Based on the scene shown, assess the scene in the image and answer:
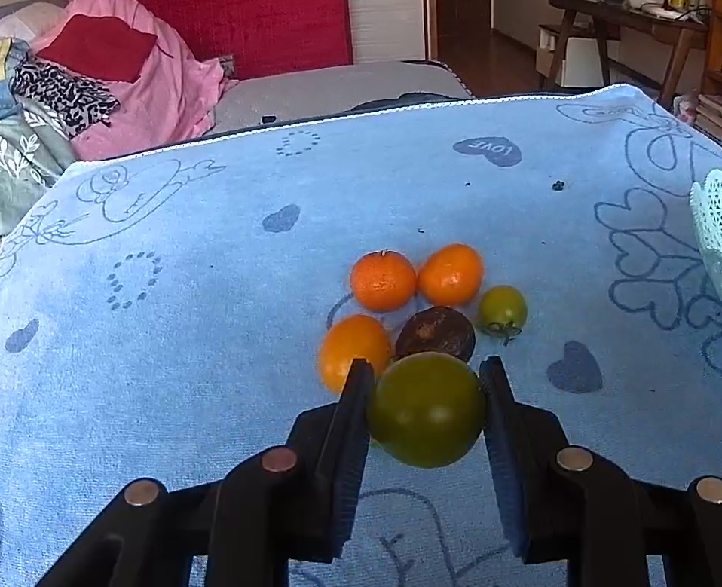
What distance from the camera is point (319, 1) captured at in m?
2.532

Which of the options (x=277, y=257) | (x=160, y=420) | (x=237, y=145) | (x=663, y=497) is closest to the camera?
(x=663, y=497)

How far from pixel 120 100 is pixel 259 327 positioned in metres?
1.271

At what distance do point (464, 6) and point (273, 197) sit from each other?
5369mm

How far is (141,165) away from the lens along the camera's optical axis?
49.0 cm

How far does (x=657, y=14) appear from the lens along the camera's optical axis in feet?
4.159

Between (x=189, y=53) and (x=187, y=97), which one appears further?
(x=189, y=53)

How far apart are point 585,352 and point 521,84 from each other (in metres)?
3.269

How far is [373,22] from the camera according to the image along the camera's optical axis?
287.4 cm

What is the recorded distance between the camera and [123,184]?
1.481ft

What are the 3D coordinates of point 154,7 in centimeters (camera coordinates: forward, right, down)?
(247.6, -147.2, -185.7)

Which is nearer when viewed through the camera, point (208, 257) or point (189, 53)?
point (208, 257)

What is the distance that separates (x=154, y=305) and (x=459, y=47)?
181.74 inches

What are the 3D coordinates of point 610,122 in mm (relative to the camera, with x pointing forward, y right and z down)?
(438, 276, -190)

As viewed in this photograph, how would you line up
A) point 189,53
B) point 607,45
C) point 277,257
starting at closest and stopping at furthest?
point 277,257 < point 189,53 < point 607,45

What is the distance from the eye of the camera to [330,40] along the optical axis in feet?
8.837

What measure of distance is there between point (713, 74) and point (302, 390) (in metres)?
1.918

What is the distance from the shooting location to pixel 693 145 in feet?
1.312

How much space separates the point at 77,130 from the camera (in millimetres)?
969

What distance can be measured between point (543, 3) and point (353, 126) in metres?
3.824

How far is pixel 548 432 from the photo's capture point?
0.084 meters

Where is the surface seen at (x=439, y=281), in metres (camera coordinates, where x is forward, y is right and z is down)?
(0.263, 0.045, -0.007)

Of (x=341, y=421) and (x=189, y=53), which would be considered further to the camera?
(x=189, y=53)
